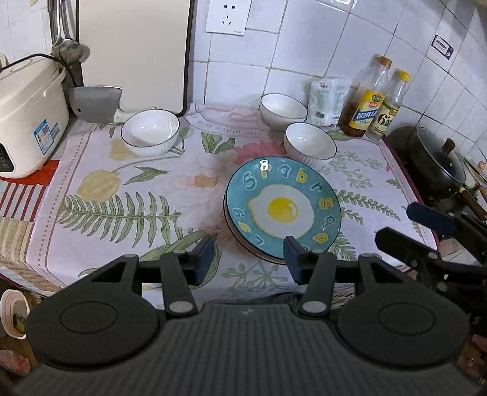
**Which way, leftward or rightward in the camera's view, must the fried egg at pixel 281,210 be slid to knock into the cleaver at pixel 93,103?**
Leftward.

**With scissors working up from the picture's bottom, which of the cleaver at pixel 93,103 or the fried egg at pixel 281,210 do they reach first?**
The fried egg.

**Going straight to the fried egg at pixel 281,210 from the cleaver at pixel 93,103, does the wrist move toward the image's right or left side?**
Right.

